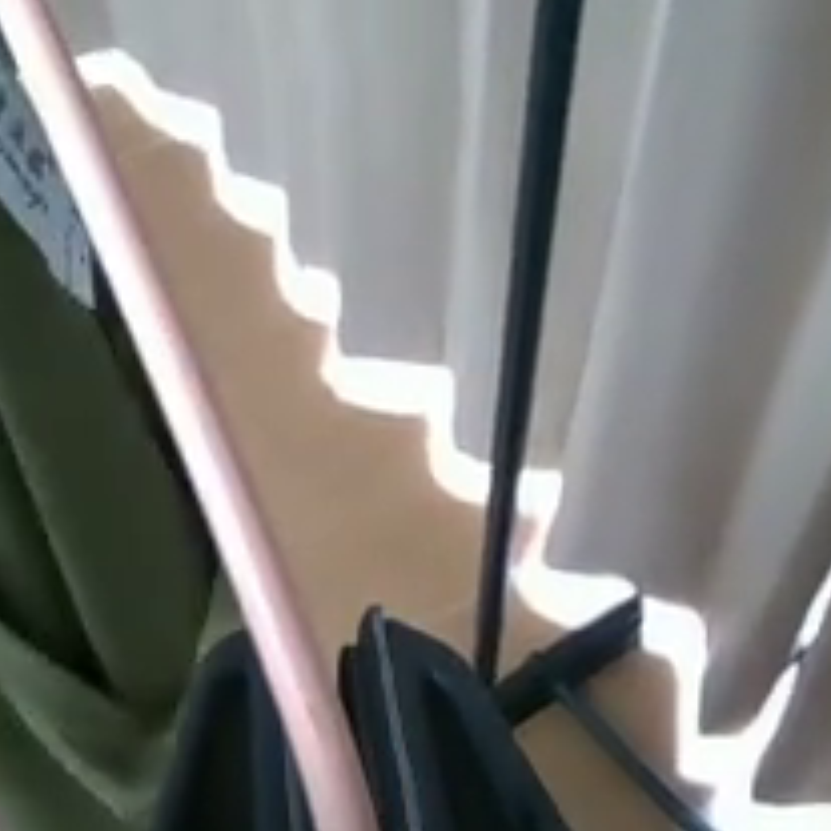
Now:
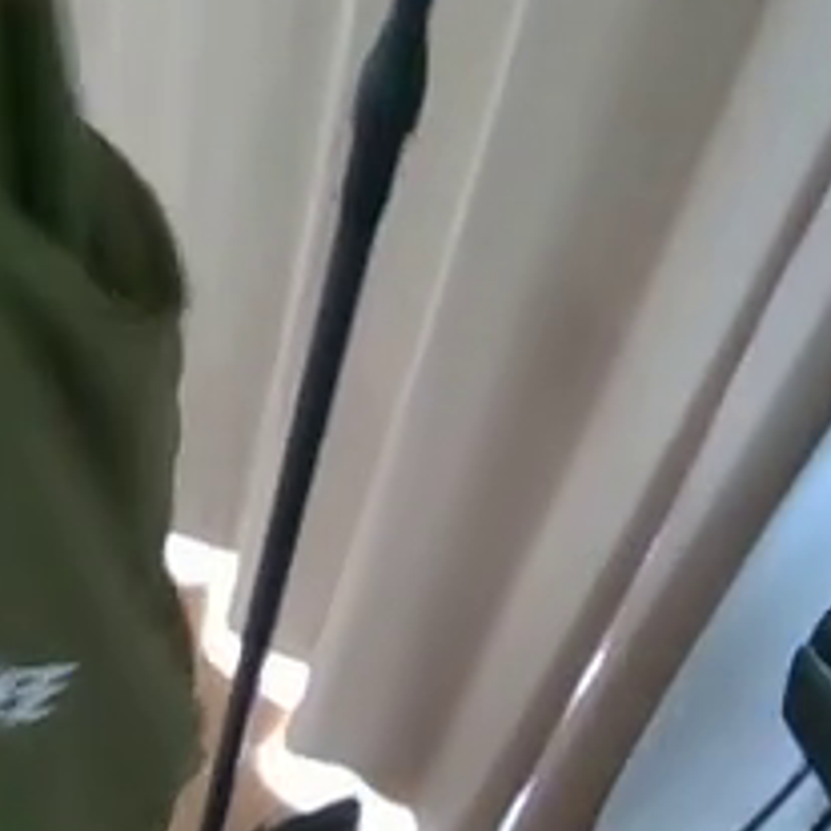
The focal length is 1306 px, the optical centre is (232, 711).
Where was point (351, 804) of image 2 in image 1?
[628, 611]
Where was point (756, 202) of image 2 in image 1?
out of view
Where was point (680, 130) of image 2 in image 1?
out of view
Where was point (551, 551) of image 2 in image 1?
out of view
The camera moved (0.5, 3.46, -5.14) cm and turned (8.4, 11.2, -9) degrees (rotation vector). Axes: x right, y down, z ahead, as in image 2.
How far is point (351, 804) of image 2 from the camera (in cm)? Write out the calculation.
Match in image 1: (628, 611)
Lens distortion: small
Without the rotation = (628, 611) rotated by (-8.4, -11.2, 9) degrees = (358, 844)
Shift in y = 844 - 804 = 40 px
Pixels from centre = 844 - 711 = 133 px
Depth = (focal length · move down - pixels from centre · move ahead) / shift = (1306 · 3.46 - 133 · (-5.14)) / 40 = (4518.76 - (-683.62)) / 40 = 5202.38 / 40 = 130.1 cm
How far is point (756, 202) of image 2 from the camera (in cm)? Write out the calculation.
Match in image 1: out of view, so can't triangulate
Estimated depth ≈ 62.9 cm
